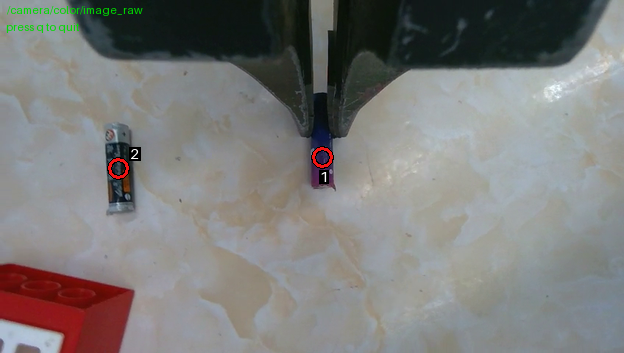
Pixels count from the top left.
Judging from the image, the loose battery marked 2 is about 1.7 inches long.
